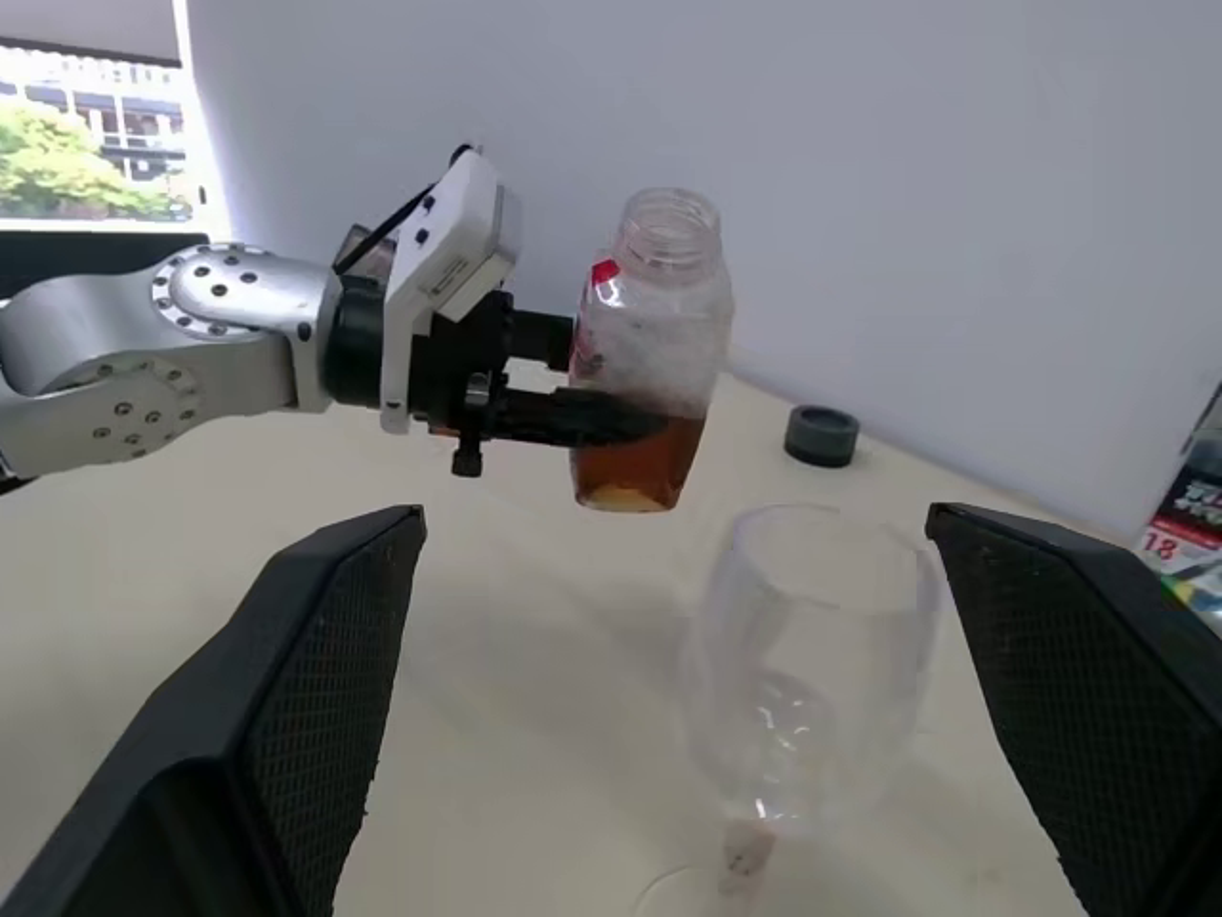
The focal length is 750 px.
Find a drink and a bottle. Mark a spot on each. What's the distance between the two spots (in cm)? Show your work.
Drink: pixel (638, 476), depth ≈ 32.9 cm
Bottle: pixel (655, 314), depth ≈ 27.3 cm
Difference in the image plane ≈ 6.0 cm
Depth difference = 32.9 - 27.3 = 5.6 cm
Straight-line distance = √(difference in the image plane² + depth difference²) = √(6.0² + 5.6²) = 8.2 cm
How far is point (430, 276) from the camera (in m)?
0.247
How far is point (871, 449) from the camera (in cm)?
67.3
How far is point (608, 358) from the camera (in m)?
0.289
